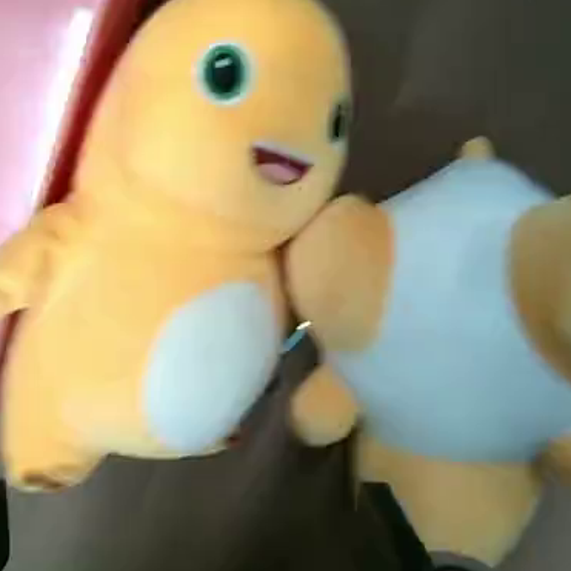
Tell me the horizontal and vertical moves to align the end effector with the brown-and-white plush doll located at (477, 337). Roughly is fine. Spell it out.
right five inches, up one inch

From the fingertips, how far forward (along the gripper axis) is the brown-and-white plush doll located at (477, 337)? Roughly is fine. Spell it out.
four inches

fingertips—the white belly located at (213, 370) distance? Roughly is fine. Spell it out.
four inches

